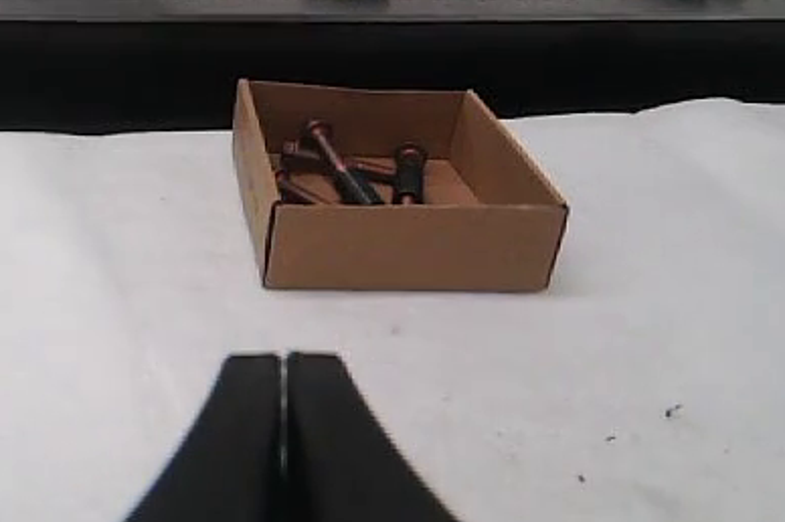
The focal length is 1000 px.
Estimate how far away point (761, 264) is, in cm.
56.1
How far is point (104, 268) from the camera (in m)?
0.485
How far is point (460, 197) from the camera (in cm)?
58.5
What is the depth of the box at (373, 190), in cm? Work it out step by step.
Actual span ≈ 16.8 cm
Edge pixels: (239, 183), (565, 201)
Apparent span = √((565 − 239)² + (201 − 183)²) = 326 px
Depth = focal length × actual span ÷ apparent span = 1000 × 16.8 ÷ 326 = 51.5 cm
